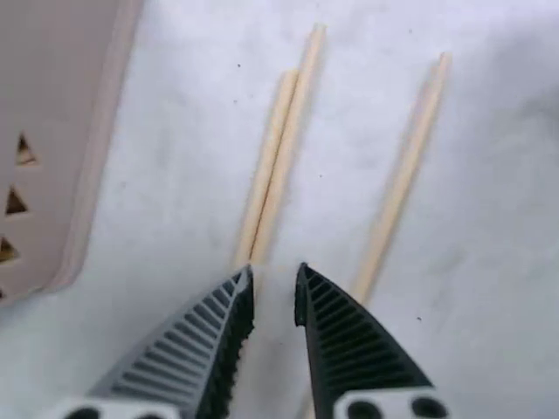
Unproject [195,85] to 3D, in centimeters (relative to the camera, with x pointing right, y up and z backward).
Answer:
(-3.2, 4.7, -14.9)

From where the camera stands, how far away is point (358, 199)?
142 mm

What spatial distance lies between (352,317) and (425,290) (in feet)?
0.157

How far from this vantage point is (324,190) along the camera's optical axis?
144mm

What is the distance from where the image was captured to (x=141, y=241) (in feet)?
0.525

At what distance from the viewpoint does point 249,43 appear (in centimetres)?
14.5

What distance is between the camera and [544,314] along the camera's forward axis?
0.437 feet

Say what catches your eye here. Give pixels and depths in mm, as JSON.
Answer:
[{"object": "paired chopsticks", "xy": [278, 149], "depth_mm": 146}, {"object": "single chopstick", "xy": [402, 174], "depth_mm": 138}]

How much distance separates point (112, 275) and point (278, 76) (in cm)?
10.4

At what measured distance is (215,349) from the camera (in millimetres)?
93

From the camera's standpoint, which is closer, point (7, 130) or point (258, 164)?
point (7, 130)

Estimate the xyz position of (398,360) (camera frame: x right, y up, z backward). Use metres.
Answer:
(0.026, -0.034, -0.089)

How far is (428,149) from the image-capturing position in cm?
13.6

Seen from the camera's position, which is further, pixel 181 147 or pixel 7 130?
pixel 181 147

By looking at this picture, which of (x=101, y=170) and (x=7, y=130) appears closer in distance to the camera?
(x=7, y=130)

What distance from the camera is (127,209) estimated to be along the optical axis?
159 mm

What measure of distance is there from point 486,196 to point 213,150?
0.098 m

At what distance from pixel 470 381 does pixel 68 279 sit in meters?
0.156
